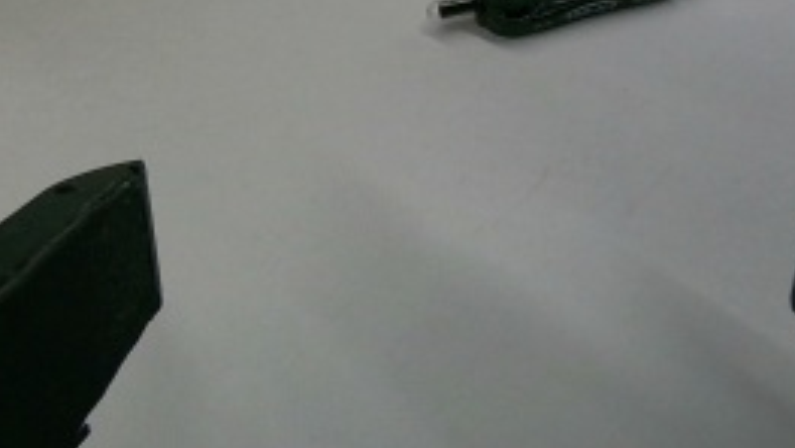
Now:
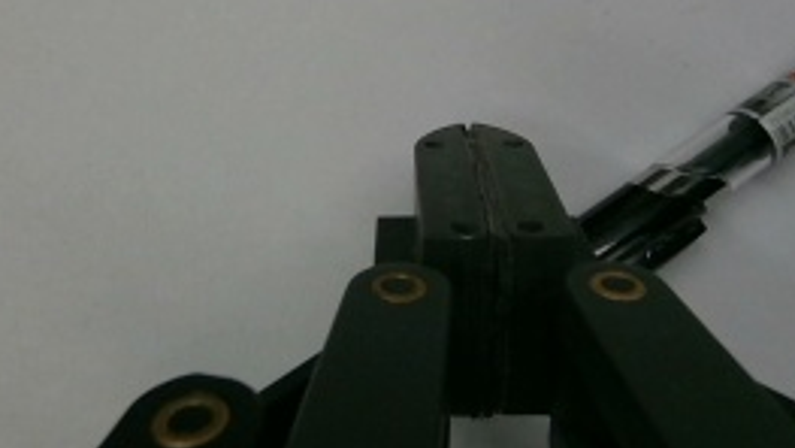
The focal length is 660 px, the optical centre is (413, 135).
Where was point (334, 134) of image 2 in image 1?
[433, 1]
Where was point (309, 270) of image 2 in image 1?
[418, 81]
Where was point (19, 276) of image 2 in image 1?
[203, 92]
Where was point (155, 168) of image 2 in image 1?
[301, 25]
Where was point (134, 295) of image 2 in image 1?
[288, 99]
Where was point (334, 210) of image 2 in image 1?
[435, 45]
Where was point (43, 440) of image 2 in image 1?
[224, 185]
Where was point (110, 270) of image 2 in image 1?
[270, 86]
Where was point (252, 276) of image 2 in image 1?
[375, 86]
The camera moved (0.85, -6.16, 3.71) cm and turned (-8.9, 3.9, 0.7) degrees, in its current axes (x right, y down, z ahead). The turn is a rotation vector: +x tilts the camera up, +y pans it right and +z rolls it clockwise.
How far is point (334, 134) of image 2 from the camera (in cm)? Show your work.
Same point in image 1: (433, 1)
Lens distortion: small
Without the rotation = (433, 1) rotated by (8.9, -3.9, -0.7) degrees = (385, -110)
Parallax in y = -110 - 134 = -244 px
Pixels from centre = -110 - 135 = -245 px
Depth = (focal length × move down - pixels from centre × move ahead) / parallax = (660 × (-6.16) - (-245) × 3.71) / (-244) = (-4065.6 - (-908.95)) / (-244) = -3156.65 / (-244) = 12.9 cm
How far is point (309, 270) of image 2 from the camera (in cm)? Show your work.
Same point in image 1: (418, 81)
Lens distortion: small
Without the rotation = (418, 81) rotated by (8.9, -3.9, -0.7) degrees = (371, -24)
Parallax in y = -24 - 270 = -294 px
Pixels from centre = -24 - 135 = -159 px
Depth = (focal length × move down - pixels from centre × move ahead) / parallax = (660 × (-6.16) - (-159) × 3.71) / (-294) = (-4065.6 - (-589.89)) / (-294) = -3475.71 / (-294) = 11.8 cm
